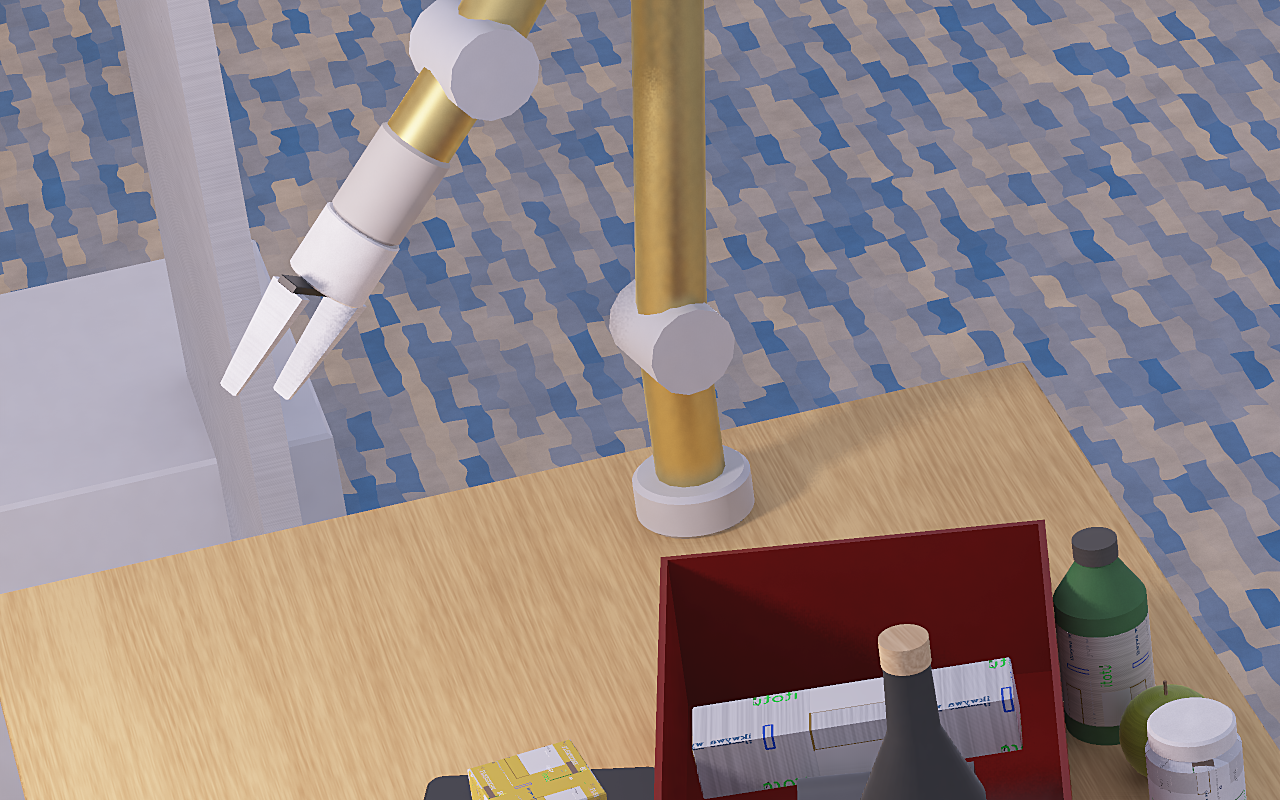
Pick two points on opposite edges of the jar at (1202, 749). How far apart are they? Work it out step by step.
True size ≈ 6.0 cm
Edge pixels: (1145, 754), (1241, 746)
Apparent size = √((1241 − 1145)² + (754 − 746)²) = 96 px
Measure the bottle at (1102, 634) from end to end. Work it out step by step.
True size ≈ 15.0 cm
Edge pixels: (1093, 527), (1113, 744)
Apparent size = √((1113 − 1093)² + (744 − 527)²) = 218 px
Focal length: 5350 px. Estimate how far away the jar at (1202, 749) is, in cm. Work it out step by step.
Distance = focal length × true size ÷ apparent size = 5350 × 6.0 ÷ 96 = 334.4 cm
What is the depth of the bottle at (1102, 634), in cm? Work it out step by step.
Distance = focal length × true size ÷ apparent size = 5350 × 15.0 ÷ 218 = 368.1 cm
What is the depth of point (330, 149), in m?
6.091
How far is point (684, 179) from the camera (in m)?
3.749
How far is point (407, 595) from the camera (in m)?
3.843
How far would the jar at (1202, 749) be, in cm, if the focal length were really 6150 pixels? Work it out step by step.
Distance = focal length × true size ÷ apparent size = 6150 × 6.0 ÷ 96 = 384.4 cm
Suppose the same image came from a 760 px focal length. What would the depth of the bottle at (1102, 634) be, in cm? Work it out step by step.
Distance = focal length × true size ÷ apparent size = 760 × 15.0 ÷ 218 = 52.3 cm
